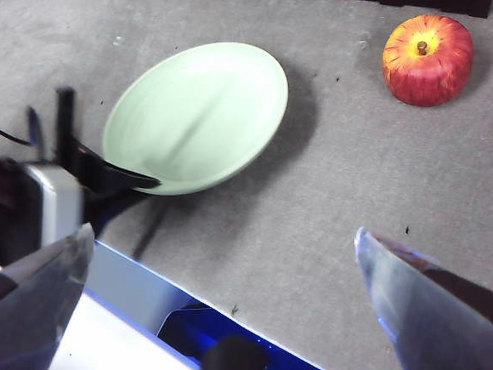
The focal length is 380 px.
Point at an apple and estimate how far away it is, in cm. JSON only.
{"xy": [427, 59], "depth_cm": 30.4}
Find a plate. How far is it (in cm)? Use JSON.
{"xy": [200, 115], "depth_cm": 44.3}
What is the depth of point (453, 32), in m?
0.300
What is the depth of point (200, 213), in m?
0.394
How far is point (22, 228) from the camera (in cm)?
27.2
